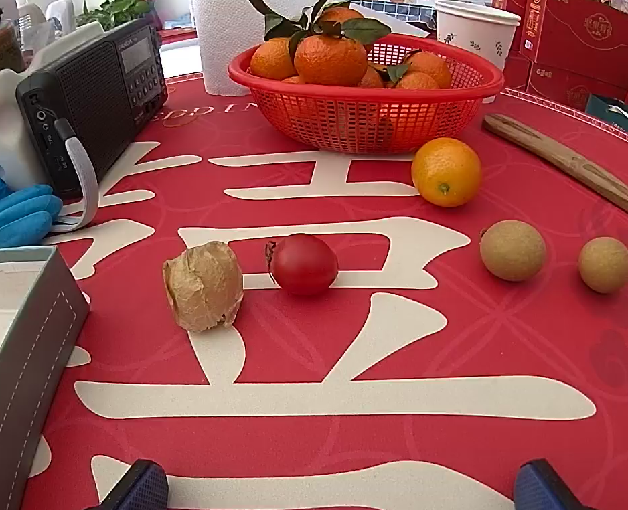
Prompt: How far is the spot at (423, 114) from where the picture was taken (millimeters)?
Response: ~199 mm

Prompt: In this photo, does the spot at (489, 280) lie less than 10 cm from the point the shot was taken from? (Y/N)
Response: N

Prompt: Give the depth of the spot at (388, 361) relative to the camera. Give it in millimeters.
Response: ~130 mm

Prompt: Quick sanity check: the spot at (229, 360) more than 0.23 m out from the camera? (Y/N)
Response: N

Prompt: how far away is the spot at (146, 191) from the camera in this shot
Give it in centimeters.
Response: ~22.3 cm

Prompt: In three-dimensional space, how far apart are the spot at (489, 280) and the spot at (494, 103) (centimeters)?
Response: ~23.2 cm

